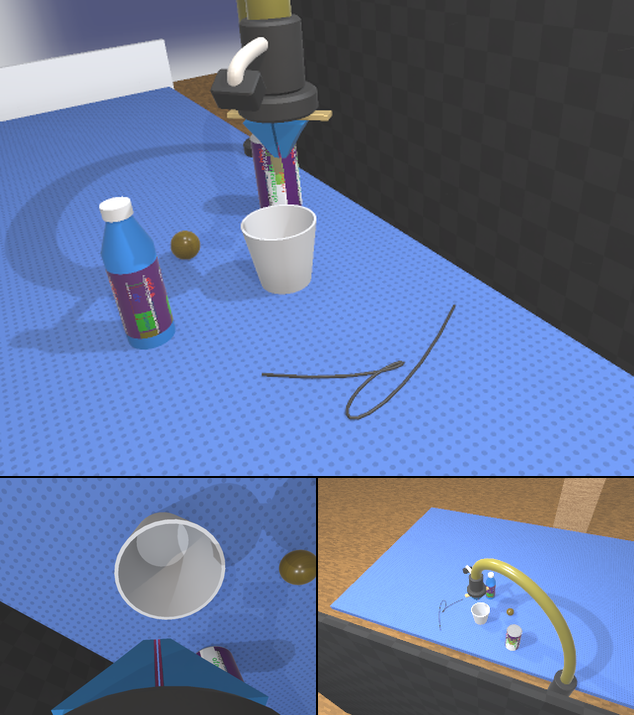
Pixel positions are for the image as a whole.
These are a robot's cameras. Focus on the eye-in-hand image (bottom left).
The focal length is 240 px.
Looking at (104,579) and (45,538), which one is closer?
(45,538)

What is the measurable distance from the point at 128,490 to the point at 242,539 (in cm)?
13.6

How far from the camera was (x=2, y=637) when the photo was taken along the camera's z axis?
0.615m

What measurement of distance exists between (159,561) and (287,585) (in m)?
0.170

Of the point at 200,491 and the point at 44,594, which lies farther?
the point at 44,594

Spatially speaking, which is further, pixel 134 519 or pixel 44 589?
pixel 44 589

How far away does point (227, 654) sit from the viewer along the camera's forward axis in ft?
1.115

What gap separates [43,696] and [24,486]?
52.9 cm

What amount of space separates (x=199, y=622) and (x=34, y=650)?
0.528 m

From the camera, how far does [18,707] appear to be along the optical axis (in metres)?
0.531

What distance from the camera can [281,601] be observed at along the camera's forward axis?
1.041 feet

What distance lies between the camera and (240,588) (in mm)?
302

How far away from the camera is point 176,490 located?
0.236 meters

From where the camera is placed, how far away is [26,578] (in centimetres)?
27.6

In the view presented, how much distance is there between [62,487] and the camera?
0.228 meters

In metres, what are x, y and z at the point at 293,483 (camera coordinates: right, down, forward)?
(0.137, -0.114, 0.239)

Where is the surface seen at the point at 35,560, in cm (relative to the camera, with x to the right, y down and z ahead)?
(-13.8, -4.0, 26.5)
